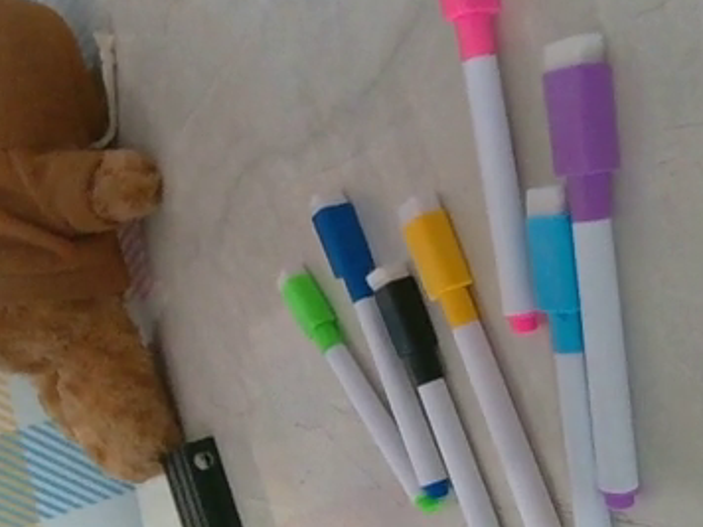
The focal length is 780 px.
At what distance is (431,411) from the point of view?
9.71 inches

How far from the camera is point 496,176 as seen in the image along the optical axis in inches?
7.94

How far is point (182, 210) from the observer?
0.430 meters

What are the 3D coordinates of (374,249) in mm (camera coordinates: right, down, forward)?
(8, -5, 273)

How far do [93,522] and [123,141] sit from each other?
1.237ft

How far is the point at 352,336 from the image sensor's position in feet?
0.968

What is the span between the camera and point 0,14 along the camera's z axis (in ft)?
1.522

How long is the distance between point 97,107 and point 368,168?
283 millimetres

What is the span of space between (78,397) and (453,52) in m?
0.356

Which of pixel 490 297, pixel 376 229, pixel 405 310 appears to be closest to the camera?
pixel 490 297

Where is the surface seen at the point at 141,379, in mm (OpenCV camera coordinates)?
(-131, 73, 490)

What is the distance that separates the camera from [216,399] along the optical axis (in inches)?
17.55

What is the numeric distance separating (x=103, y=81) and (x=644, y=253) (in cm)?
39.0

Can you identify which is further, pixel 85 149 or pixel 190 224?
pixel 85 149

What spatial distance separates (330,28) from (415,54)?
0.159 ft

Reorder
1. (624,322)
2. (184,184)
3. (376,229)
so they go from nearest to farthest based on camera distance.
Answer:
1. (624,322)
2. (376,229)
3. (184,184)

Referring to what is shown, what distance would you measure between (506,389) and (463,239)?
46mm

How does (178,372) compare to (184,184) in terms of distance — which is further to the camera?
(178,372)

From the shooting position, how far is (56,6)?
0.558m

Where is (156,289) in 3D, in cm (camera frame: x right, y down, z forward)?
(-12.2, 1.7, 49.7)

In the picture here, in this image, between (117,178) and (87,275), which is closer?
(117,178)

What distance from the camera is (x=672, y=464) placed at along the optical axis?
178mm

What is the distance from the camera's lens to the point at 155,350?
0.532m
